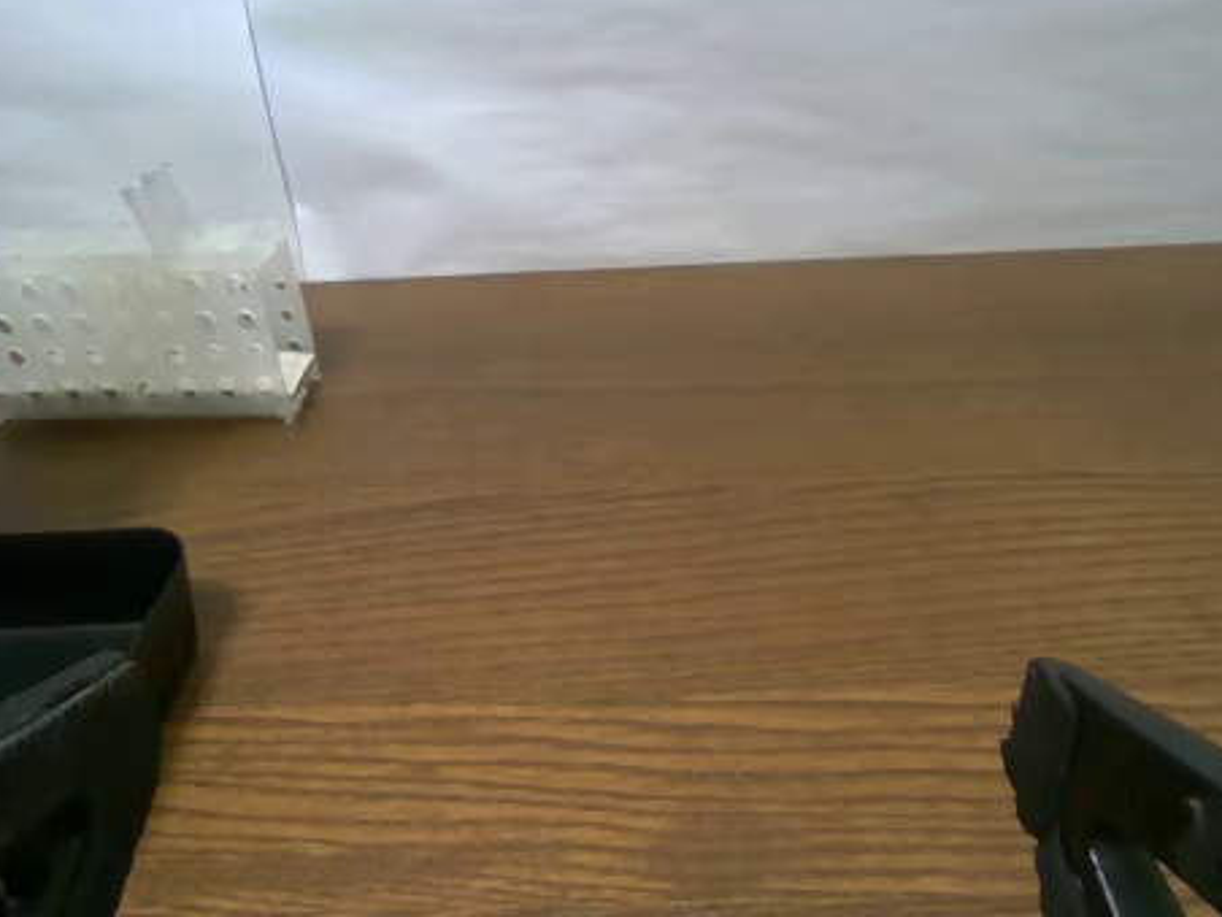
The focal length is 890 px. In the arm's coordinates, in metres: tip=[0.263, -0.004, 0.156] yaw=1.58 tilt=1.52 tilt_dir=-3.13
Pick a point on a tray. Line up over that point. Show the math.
Tray: pixel (17, 607)
Where the gripper would land: below the image
Error right in the image ≈ -0.235 m
Error up in the image ≈ 0.192 m
Image right, in the arm's axes = (cos(yaw), sin(yaw)) = (cos(1.58), sin(1.58)) = (-0.009, 1.000)
Image up, in the arm's axes = (-sin(yaw), cos(yaw)) = (-1.000, -0.009)
Move = error right * image right + error up * image up = -0.235 * (-0.009, 1.000) + 0.192 * (-1.000, -0.009) = (-0.190, -0.237) m
New position = tip + move = (0.263, -0.004) + (-0.190, -0.237) = (0.073, -0.241) m
Distance to move = sqrt((-0.190)^2 + (-0.237)^2) = 0.304 m
Lined up already (within 0.02 m)? 0.304 >= 0.02, so no
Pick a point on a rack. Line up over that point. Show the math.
Rack: pixel (139, 336)
Where the gripper would land: below the image
Error right in the image ≈ -0.240 m
Error up in the image ≈ 0.346 m
Image right, in the arm's axes = (cos(yaw), sin(yaw)) = (cos(1.58), sin(1.58)) = (-0.009, 1.000)
Image up, in the arm's axes = (-sin(yaw), cos(yaw)) = (-1.000, -0.009)
Move = error right * image right + error up * image up = -0.240 * (-0.009, 1.000) + 0.346 * (-1.000, -0.009) = (-0.344, -0.243) m
New position = tip + move = (0.263, -0.004) + (-0.344, -0.243) = (-0.081, -0.247) m
Distance to move = sqrt((-0.344)^2 + (-0.243)^2) = 0.421 m
Lined up already (within 0.02 m)? 0.421 >= 0.02, so no
